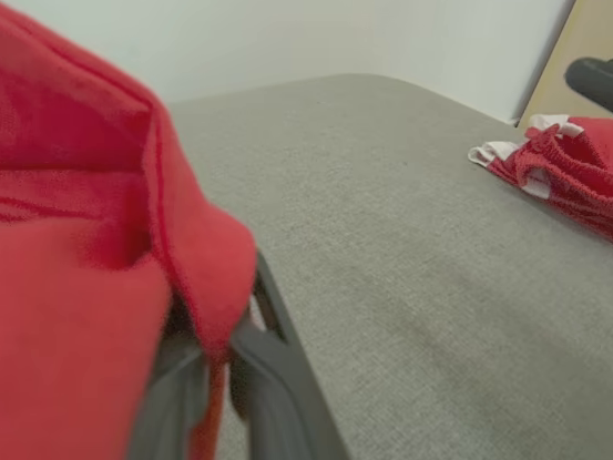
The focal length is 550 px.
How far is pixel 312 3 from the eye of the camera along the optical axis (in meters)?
0.688

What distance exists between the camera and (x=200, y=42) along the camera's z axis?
0.593 metres

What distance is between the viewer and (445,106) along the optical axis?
0.582 m

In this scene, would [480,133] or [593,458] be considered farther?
[480,133]

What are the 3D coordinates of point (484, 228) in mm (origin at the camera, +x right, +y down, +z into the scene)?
(107, -1, 357)

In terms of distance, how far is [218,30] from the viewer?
60.4cm

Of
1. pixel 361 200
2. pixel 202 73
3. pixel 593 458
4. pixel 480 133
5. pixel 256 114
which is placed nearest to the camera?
pixel 593 458

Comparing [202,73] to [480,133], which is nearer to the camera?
[480,133]

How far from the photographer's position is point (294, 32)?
0.692 meters

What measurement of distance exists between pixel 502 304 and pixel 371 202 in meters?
0.096

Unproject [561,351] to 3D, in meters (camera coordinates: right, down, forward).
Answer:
(0.118, 0.057, 0.280)

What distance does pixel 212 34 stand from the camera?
600 mm

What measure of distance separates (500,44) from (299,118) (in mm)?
784

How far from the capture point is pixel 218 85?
64.5 centimetres

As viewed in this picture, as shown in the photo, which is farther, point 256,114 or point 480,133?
point 480,133

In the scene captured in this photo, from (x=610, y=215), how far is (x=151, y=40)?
43.5 cm

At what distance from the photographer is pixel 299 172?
1.192 ft

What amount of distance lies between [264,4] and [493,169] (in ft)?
1.157

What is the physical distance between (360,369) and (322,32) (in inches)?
23.30

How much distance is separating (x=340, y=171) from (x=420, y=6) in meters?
0.587

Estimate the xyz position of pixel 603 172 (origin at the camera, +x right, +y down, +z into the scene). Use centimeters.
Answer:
(18.9, -3.8, 38.3)

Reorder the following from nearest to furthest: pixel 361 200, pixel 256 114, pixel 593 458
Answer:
1. pixel 593 458
2. pixel 361 200
3. pixel 256 114

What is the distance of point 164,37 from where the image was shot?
1.829 ft
